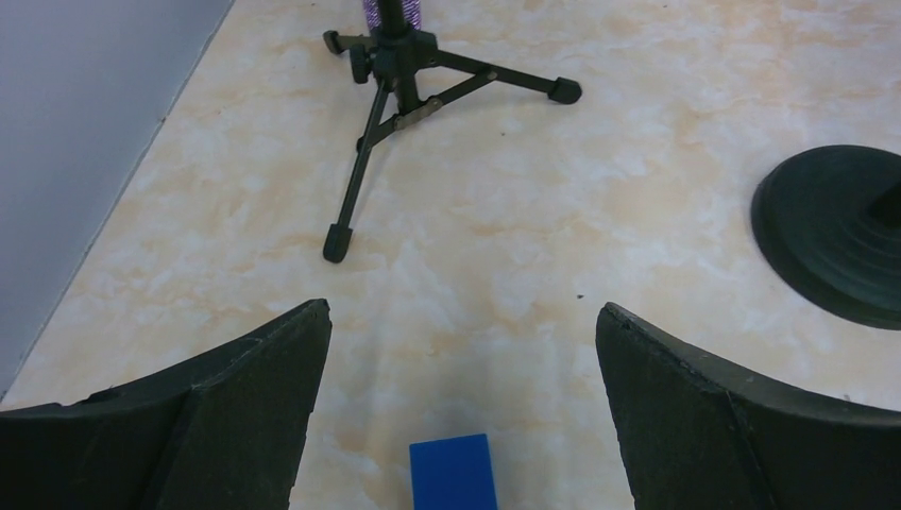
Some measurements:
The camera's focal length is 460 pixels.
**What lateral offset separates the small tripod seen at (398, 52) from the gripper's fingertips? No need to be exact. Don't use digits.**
left: three centimetres

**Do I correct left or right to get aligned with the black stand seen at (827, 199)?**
right

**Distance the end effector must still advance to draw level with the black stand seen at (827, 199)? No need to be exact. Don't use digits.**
ten centimetres

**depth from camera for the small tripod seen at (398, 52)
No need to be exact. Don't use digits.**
twenty-five centimetres

